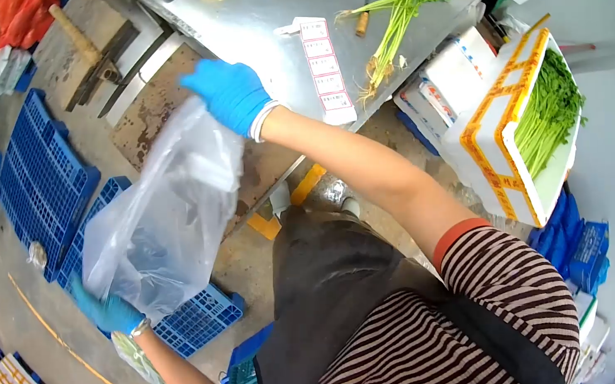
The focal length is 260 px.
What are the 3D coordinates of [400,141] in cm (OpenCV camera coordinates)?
(56.5, -31.1, 146.5)

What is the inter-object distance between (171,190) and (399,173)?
0.532 metres

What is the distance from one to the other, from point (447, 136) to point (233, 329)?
161.1 cm

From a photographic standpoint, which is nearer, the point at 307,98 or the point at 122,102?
the point at 307,98

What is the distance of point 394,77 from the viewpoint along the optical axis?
601 mm

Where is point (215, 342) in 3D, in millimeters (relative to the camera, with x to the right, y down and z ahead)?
(-570, 930, 1309)

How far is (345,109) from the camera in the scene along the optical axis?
1.921 feet

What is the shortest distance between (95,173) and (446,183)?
2.294 m

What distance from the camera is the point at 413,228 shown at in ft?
0.992

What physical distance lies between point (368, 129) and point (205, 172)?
124.9 centimetres

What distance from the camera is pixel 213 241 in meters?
0.488

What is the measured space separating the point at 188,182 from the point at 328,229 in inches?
16.18

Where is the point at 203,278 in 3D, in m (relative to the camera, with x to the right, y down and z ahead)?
(-0.214, 0.177, 0.471)

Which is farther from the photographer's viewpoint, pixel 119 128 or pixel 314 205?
pixel 314 205

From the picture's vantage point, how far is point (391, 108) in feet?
4.550

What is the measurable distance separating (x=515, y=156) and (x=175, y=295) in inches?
36.27

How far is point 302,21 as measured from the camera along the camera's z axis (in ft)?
1.791

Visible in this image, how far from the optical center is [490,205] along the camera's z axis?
0.766 m

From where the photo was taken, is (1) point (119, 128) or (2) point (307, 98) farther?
(1) point (119, 128)

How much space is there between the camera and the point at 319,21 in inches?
21.67

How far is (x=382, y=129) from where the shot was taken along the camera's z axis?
144.6cm

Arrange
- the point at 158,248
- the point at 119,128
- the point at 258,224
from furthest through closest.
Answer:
the point at 258,224 → the point at 119,128 → the point at 158,248

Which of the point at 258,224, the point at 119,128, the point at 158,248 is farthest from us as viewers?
the point at 258,224
